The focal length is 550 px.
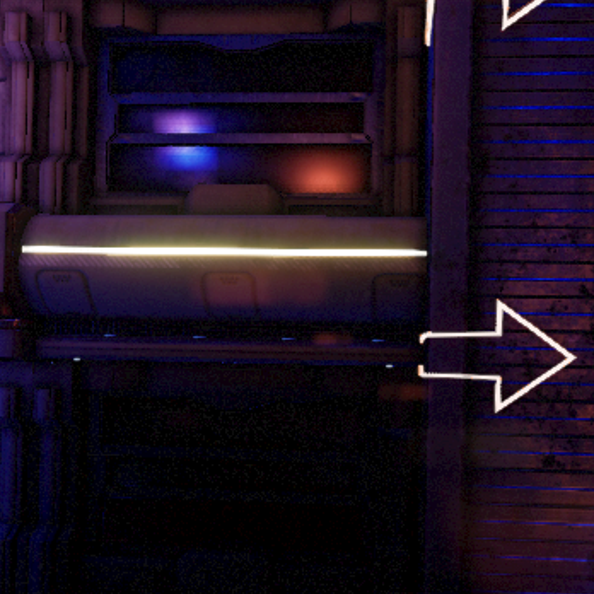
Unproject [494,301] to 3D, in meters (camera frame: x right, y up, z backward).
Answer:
(2.06, -0.06, -5.47)

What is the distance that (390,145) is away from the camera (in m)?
7.02

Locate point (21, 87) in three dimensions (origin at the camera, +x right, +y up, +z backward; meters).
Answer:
(-3.43, 2.59, -7.86)

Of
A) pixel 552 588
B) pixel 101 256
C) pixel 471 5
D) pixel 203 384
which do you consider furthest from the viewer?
pixel 203 384

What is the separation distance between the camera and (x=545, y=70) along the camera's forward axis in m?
5.71

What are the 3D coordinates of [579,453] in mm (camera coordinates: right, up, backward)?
(2881, -1590, -5096)

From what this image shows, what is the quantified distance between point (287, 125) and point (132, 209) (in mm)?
2315

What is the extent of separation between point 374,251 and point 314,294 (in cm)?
80

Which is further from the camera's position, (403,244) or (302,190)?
(302,190)

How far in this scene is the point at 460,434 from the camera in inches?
203

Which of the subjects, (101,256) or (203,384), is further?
(203,384)

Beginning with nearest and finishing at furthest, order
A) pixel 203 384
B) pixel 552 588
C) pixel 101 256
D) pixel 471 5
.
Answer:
pixel 552 588, pixel 471 5, pixel 101 256, pixel 203 384

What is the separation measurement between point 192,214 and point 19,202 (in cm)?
212

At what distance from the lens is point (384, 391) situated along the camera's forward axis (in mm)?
6464

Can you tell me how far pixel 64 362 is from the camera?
23.8 feet

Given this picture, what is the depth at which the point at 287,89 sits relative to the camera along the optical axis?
25.3 ft

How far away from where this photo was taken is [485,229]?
559cm

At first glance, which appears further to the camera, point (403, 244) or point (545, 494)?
point (403, 244)

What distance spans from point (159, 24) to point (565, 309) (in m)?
6.38

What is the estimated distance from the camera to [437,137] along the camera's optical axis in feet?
18.3

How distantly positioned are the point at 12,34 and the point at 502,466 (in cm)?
788

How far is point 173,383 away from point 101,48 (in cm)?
457

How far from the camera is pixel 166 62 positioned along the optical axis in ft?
26.5
